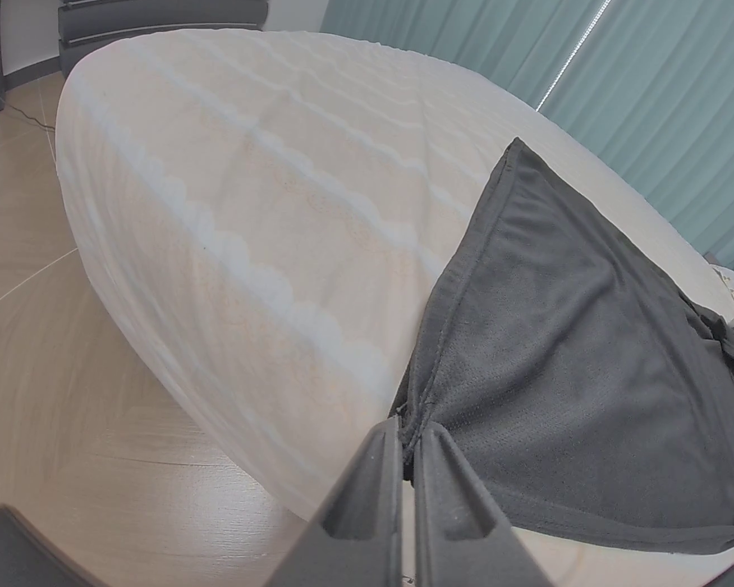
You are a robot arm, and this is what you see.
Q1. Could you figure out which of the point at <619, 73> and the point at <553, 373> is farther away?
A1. My answer is the point at <619, 73>.

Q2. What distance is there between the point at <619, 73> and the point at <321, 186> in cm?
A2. Somewhere around 175.1 centimeters.

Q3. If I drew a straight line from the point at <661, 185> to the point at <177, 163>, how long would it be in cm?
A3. About 192.8 centimeters, straight-line.

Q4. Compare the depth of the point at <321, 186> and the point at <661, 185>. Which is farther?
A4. I think the point at <661, 185>.

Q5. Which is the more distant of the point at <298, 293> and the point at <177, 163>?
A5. The point at <177, 163> is the more distant one.

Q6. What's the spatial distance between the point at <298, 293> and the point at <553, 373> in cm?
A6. That's roughly 14.7 centimeters.

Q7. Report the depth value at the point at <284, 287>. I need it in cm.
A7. Looks like 13.4 centimeters.

